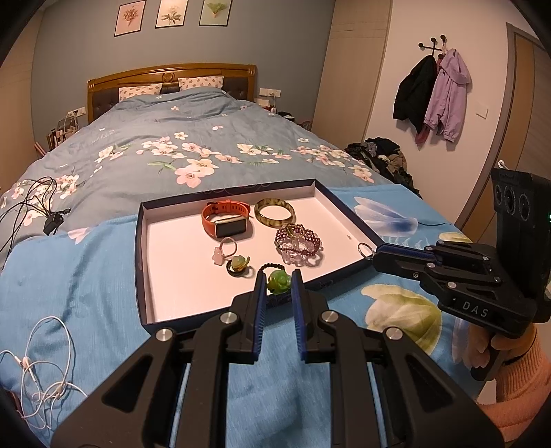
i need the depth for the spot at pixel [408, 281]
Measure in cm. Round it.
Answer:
I'd say 25 centimetres.
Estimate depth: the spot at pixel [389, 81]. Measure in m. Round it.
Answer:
About 1.40 metres from the camera.
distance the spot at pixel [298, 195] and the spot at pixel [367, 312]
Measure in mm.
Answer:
Roughly 234 millimetres in a straight line.
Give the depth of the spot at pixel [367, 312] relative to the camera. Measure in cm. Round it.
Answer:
The depth is 21 centimetres.
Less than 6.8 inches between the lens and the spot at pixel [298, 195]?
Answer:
no
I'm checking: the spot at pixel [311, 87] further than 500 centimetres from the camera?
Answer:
no
